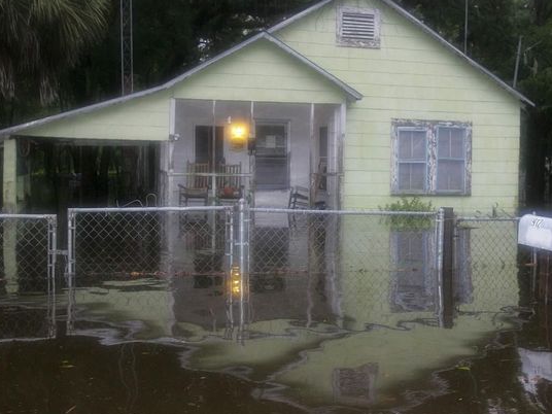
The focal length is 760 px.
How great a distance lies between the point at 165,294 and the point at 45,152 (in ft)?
67.1

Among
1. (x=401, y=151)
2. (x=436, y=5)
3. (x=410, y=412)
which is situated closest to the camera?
(x=410, y=412)

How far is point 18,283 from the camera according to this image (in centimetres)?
932

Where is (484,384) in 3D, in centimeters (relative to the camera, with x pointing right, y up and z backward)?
(149, -127, -545)

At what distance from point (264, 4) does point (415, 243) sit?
13.3m

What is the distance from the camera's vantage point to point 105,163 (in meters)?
31.1

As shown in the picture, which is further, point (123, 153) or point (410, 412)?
point (123, 153)

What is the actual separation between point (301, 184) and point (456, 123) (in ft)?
13.7

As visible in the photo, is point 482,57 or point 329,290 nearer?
point 329,290

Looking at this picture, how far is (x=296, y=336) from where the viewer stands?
6801mm

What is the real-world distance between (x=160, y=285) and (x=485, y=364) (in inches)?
175

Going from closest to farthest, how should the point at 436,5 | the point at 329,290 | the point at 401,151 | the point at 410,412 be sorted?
1. the point at 410,412
2. the point at 329,290
3. the point at 401,151
4. the point at 436,5

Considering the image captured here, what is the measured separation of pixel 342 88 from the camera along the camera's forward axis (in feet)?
54.4

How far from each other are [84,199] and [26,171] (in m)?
7.67

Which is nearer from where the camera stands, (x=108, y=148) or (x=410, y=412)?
(x=410, y=412)

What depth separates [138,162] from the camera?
25457 mm

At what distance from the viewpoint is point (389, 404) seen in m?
5.01

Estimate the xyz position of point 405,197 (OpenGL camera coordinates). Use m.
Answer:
(3.03, 0.23, -17.80)

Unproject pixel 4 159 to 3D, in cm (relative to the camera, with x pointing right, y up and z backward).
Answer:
(-549, 97, -1558)

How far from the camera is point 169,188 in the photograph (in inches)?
626

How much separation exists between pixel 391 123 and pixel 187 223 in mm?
5331

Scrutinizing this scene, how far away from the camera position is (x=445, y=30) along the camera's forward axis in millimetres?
28802

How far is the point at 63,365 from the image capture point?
19.3ft
